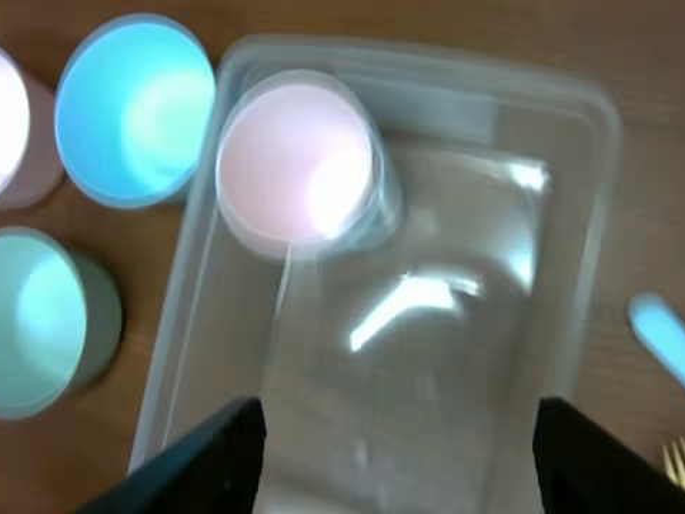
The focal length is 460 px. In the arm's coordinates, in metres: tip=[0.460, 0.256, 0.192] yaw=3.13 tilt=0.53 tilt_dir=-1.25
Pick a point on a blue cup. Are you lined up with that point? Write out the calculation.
Blue cup: pixel (133, 112)
Where the gripper would land: (451, 332)
Gap right in the picture ≈ -0.235 m
Gap up in the picture ≈ 0.156 m
Picture right, in the arm's axes = (cos(yaw), sin(yaw)) = (cos(3.13), sin(3.13)) = (-1.000, 0.012)
Picture up, in the arm's axes = (-sin(yaw), cos(yaw)) = (-0.012, -1.000)
Move = gap right * picture right + gap up * picture up = -0.235 * (-1.000, 0.012) + 0.156 * (-0.012, -1.000) = (0.233, -0.159) m
New position = tip + move = (0.460, 0.256) + (0.233, -0.159) = (0.693, 0.097) m
Distance to move = sqrt(0.233^2 + (-0.159)^2) = 0.282 m
Lined up (within 0.02 m)? 0.282 >= 0.02, so no
